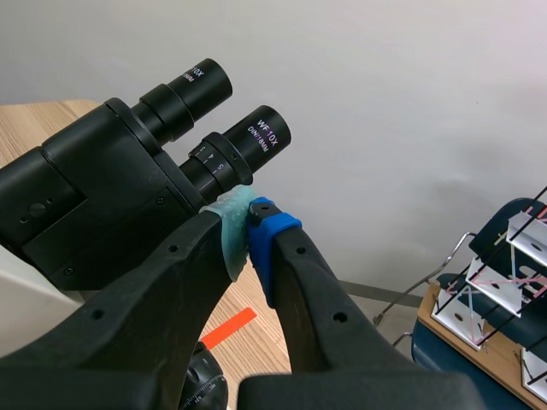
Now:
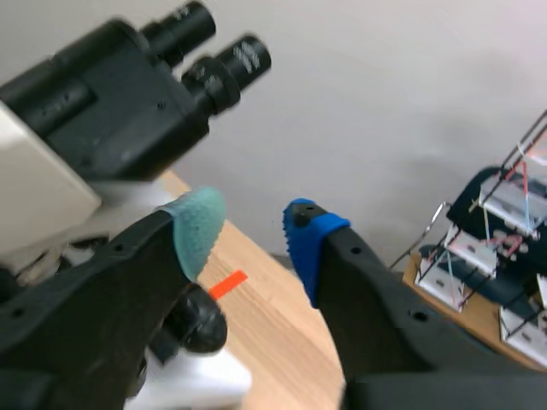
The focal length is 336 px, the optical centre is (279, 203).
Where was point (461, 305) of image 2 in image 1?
[480, 343]
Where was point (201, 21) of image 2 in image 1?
[216, 83]
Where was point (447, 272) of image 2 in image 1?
[467, 305]
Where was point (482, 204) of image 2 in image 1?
[510, 240]
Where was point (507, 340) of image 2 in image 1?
[528, 385]
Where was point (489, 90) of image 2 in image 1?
[524, 119]
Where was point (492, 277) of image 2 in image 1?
[517, 317]
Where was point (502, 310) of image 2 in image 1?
[525, 352]
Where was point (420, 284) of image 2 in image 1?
[437, 316]
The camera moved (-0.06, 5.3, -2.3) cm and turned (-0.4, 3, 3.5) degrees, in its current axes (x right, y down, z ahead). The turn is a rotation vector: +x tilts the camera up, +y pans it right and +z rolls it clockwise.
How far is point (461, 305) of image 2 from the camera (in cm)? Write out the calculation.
In image 1: (480, 343)
Lens distortion: small
With the camera's turn undone = (480, 343) rotated by (0.4, -3, -3.5) degrees = (464, 325)
Parallax in y = 325 - 305 = 20 px
Pixels from centre = 325 - 203 = 122 px
Depth = (focal length × move down - pixels from centre × move ahead) / parallax = (336 × 5.3 - 122 × (-2.3)) / 20 = (1780.8 - (-280.6)) / 20 = 2061.4 / 20 = 103.1 cm
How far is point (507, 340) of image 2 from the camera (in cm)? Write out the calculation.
In image 1: (528, 385)
Lens distortion: too large to triangulate
Estimated depth ≈ 96.9 cm
